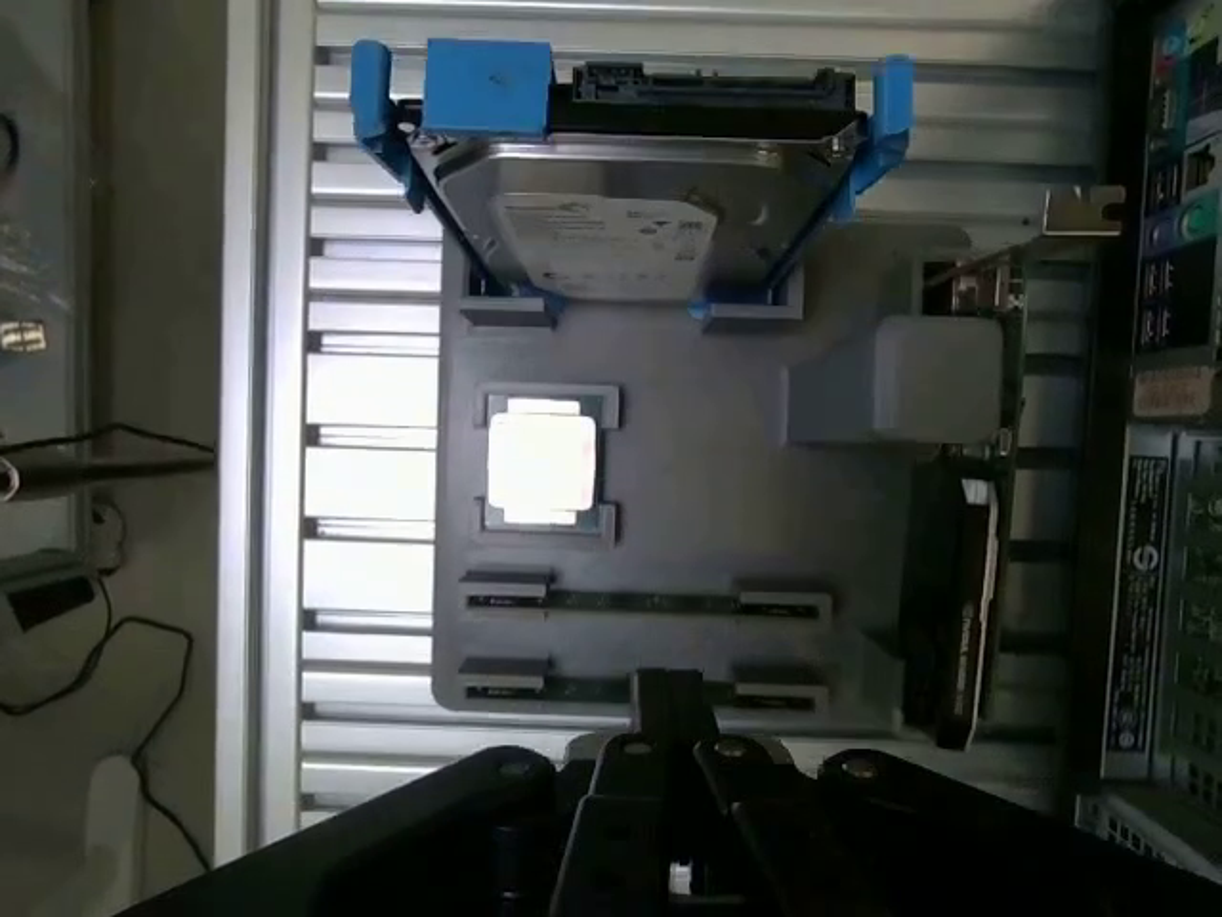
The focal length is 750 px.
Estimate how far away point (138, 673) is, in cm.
119.8
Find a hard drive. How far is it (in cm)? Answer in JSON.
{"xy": [621, 182], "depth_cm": 17.6}
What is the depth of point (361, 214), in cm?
31.8
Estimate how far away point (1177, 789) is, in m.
0.288
